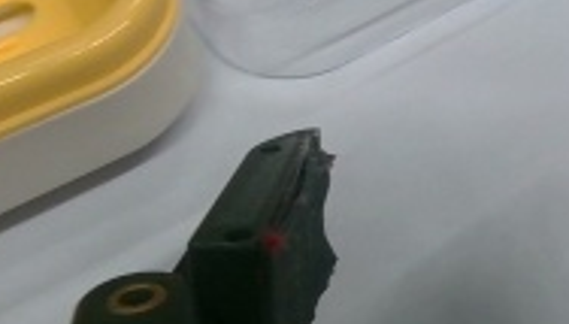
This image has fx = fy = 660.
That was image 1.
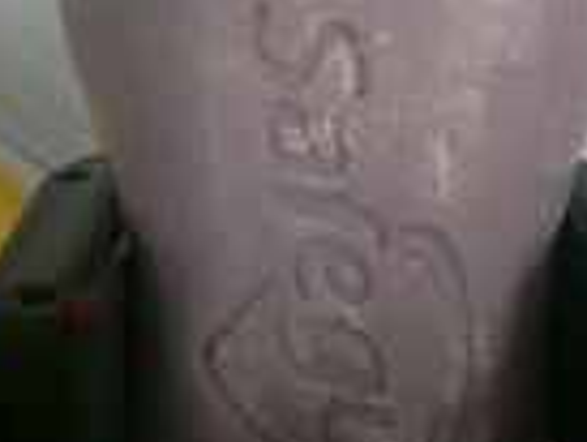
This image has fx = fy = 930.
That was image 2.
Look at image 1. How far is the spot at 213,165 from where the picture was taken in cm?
14.5 centimeters.

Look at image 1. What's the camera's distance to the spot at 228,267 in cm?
7.2 centimeters.

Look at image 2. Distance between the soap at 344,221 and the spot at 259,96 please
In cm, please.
1.2 centimeters.

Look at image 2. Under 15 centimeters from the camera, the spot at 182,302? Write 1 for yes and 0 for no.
1

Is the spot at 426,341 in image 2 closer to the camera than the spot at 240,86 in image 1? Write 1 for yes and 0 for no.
1

